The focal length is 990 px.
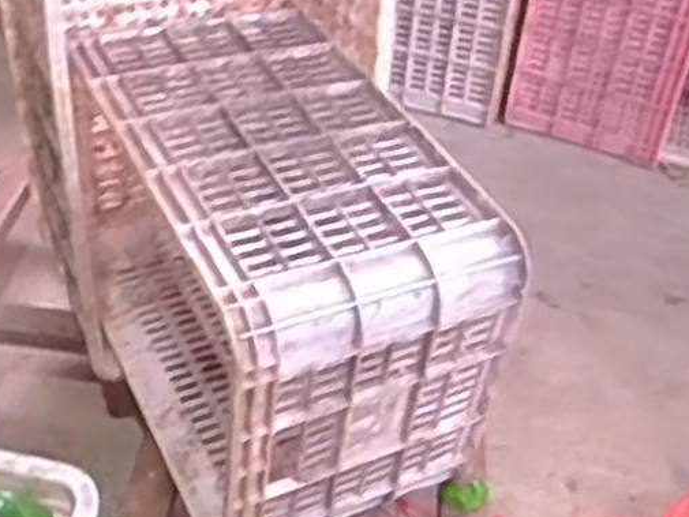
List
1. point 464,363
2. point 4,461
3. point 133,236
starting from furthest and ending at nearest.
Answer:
point 133,236, point 464,363, point 4,461

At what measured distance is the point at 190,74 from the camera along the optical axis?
976 millimetres

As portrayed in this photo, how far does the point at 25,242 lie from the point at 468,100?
68.8 centimetres

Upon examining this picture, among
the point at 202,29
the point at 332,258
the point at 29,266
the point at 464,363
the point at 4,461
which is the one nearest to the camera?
the point at 4,461

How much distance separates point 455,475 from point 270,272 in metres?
0.342

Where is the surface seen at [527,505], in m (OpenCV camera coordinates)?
(0.206, 0.279, 1.134)

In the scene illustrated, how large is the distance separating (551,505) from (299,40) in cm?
58.3

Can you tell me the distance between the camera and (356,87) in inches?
38.71

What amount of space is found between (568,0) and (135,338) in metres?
0.749

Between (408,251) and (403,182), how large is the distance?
3.59 inches

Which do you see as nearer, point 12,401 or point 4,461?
point 4,461

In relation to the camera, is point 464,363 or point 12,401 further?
point 12,401

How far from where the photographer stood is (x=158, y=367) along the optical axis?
108.5 cm

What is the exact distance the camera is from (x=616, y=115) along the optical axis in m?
1.404

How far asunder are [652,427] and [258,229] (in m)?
0.600

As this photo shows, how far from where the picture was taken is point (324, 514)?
0.935m

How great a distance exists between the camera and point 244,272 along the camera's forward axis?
2.562 ft

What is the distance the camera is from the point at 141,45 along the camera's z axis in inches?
39.76

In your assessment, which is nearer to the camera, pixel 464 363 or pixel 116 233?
pixel 464 363

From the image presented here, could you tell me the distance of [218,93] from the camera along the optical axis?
95.7cm

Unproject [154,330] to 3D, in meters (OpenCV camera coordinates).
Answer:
(-0.217, 0.083, 1.121)

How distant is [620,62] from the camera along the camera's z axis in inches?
53.86

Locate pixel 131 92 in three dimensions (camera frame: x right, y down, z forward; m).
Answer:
(-0.204, -0.160, 0.940)
